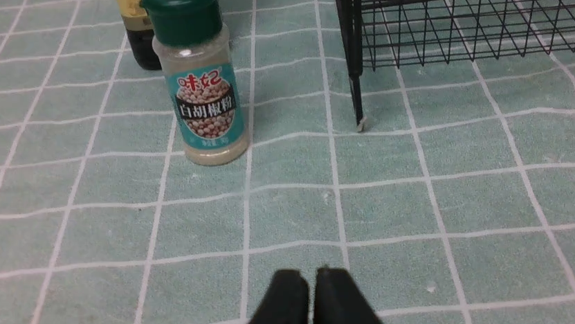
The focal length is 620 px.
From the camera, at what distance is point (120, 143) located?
0.38 m

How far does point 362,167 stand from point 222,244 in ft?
0.29

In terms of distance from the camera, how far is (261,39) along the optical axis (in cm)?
45.2

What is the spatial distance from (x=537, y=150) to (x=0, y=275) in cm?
28.4

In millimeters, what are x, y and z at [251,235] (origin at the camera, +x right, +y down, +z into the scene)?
(-18, 37, 313)

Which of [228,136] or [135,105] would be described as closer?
[228,136]

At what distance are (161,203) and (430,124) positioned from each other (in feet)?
0.53

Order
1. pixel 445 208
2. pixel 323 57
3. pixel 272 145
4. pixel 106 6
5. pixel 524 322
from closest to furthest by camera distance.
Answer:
pixel 524 322 < pixel 445 208 < pixel 272 145 < pixel 323 57 < pixel 106 6

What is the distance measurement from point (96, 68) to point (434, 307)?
293 mm

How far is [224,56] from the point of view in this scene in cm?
31.8

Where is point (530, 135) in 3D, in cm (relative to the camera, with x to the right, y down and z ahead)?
(13.6, -1.5, 34.8)

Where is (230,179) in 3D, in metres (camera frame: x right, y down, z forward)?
(-0.032, 0.010, 0.345)

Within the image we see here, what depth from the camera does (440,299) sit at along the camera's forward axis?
0.27 m

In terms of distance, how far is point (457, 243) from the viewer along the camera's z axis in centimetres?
29.7

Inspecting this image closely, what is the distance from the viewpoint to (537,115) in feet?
1.18

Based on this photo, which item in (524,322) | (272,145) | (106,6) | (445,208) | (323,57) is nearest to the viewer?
(524,322)

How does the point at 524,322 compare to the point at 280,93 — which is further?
the point at 280,93

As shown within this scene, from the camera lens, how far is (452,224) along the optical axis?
305 mm

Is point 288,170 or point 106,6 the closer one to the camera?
point 288,170

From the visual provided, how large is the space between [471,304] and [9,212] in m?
0.24

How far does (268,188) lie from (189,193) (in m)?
0.04

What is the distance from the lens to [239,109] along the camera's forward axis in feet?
1.14

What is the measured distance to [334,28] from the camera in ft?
1.49
